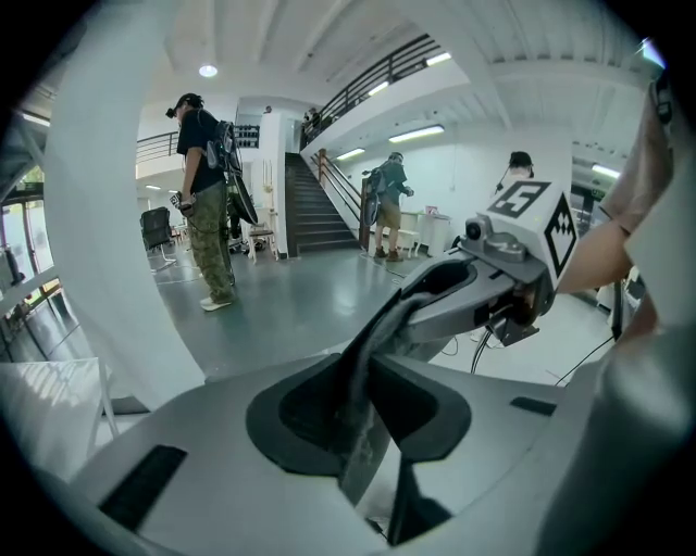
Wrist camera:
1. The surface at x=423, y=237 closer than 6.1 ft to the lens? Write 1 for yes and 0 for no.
0
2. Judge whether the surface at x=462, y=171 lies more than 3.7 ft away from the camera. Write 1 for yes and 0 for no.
1
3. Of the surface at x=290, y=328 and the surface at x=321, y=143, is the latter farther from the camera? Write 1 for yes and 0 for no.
1
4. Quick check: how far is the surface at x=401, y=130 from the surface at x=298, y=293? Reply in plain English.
As the crow flies, the surface at x=401, y=130 to the surface at x=298, y=293 is 13 ft.
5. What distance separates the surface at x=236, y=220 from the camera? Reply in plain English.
The surface at x=236, y=220 appears at a camera distance of 11 ft.
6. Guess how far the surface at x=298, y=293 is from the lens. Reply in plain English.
The distance between the lens and the surface at x=298, y=293 is 5 ft.
